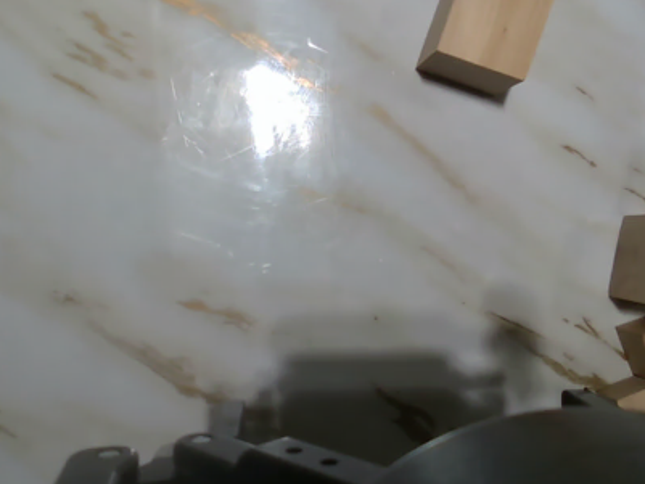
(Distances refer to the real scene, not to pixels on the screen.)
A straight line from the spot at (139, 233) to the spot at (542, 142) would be 24 centimeters long.
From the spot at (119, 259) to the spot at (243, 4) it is 16 centimeters.
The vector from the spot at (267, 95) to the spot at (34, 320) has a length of 19 centimeters.
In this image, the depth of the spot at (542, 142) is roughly 43 centimeters.
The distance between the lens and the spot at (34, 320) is 42 centimeters.
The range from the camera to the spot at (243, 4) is 42 centimeters.
